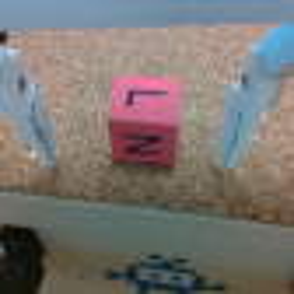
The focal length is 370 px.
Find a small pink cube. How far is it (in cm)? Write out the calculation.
Position in the image: (145, 120)
Edges: (140, 158), (146, 78)
Size in the image = sqrt((146 - 140)^2 + (158 - 78)^2) = 80 px
Actual size: about 4.3 cm
Distance = focal length * actual size / size in the image = 370 * 4.3 / 80 = 19.9 cm
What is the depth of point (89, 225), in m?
0.22
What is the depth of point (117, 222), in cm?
21.4
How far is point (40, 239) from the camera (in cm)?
25.0
